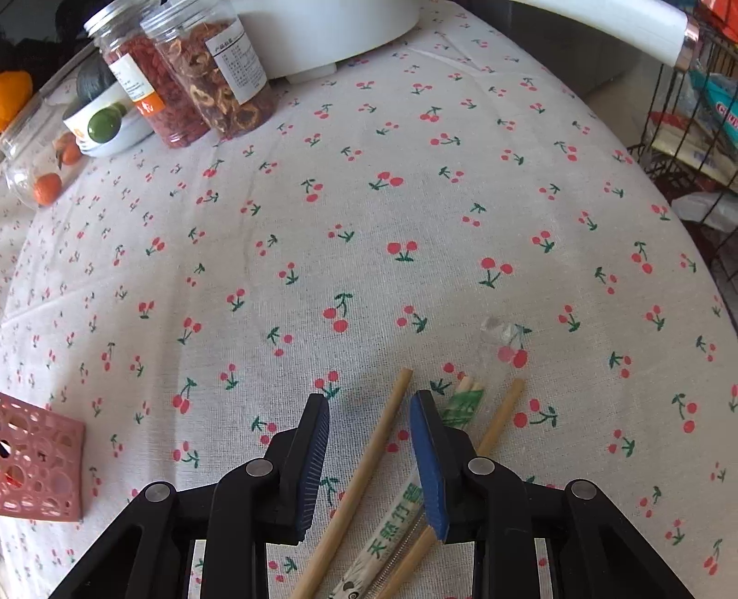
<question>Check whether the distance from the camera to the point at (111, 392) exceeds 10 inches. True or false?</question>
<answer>False</answer>
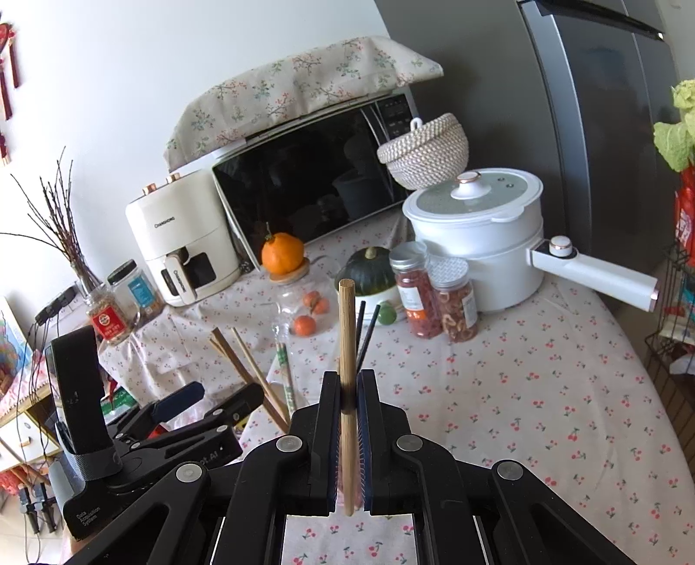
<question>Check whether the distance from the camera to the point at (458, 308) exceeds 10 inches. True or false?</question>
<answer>True</answer>
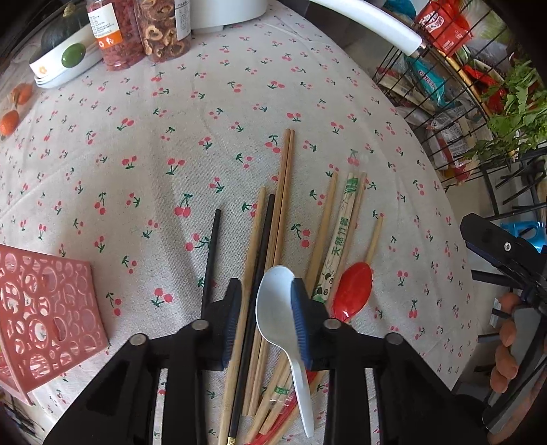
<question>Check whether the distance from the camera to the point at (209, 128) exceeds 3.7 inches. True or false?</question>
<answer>True</answer>
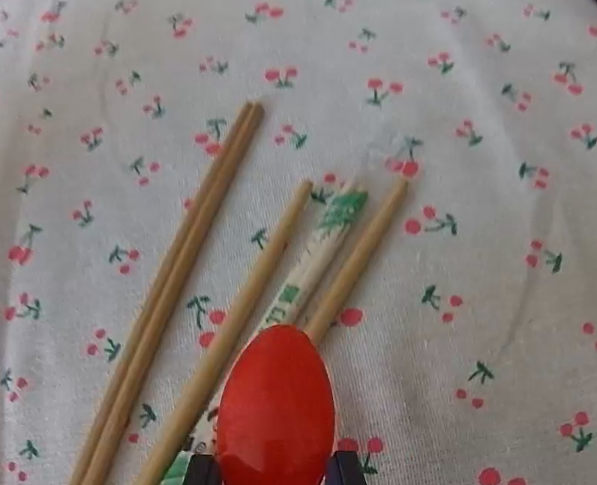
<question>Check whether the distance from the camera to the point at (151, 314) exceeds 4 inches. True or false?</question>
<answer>True</answer>
